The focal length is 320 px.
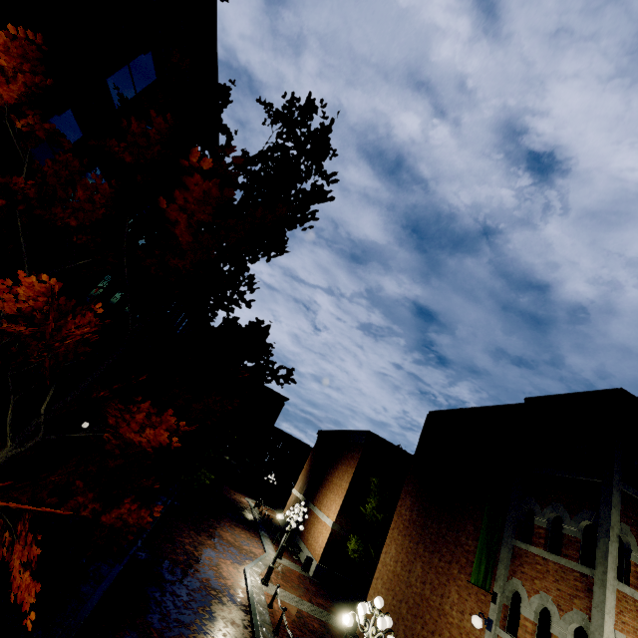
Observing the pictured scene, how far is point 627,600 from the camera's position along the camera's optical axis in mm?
8188

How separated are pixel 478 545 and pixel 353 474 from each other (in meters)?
14.7

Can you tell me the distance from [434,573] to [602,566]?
21.9ft

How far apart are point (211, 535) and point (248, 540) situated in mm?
4141

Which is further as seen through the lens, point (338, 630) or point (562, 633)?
point (338, 630)

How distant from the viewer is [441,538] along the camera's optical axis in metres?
13.6

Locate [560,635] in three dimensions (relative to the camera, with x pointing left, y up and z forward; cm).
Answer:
(-636, -833, 840)

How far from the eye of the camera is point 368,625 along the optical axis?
8062 mm

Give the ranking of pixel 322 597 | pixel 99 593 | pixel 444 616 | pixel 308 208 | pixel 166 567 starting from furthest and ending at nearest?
pixel 322 597 → pixel 166 567 → pixel 444 616 → pixel 99 593 → pixel 308 208

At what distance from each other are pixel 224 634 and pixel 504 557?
9.80 metres

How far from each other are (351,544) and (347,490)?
3651 millimetres

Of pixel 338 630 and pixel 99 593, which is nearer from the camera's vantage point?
pixel 99 593

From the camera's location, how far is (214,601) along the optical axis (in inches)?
493

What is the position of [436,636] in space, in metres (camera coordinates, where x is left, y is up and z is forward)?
(-4.19, -11.37, 11.42)

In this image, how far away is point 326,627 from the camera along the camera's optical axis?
1524 centimetres

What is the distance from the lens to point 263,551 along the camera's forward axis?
2192cm

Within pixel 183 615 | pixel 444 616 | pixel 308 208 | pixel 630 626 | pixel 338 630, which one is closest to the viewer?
pixel 308 208

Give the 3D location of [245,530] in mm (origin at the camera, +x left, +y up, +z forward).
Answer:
(5656, -16353, 24625)

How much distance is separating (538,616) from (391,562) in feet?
25.2

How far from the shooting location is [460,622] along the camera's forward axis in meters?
10.9

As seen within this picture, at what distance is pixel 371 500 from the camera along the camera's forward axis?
20469 mm

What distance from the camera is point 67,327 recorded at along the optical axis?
410 cm

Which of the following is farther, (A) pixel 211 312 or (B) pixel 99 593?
(B) pixel 99 593
